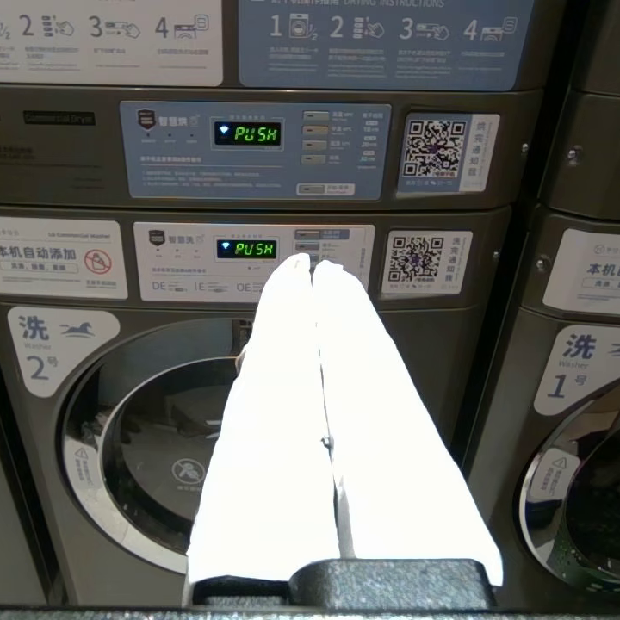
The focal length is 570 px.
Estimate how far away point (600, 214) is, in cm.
63.4
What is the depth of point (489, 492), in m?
0.89
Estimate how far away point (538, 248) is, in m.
0.69
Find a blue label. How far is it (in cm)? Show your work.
Pixel: (322, 44)
Edge pixels: (239, 45), (523, 45)
Span in the image = 523 - 239 = 284 px
Actual span ≈ 28.2 cm
Depth = focal length × actual span / span in the image = 570 × 28.2 / 284 = 56.6 cm
